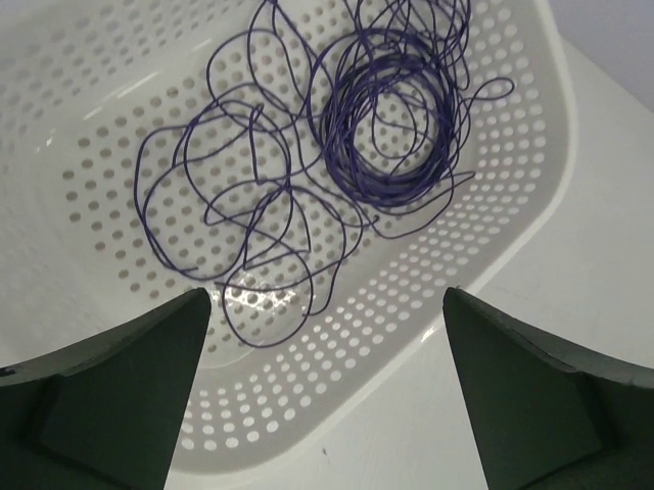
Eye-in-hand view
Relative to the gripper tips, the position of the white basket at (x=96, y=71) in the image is higher.
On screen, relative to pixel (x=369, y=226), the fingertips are lower.
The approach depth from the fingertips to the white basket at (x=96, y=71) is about 12.7 cm.
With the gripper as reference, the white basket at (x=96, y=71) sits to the left.
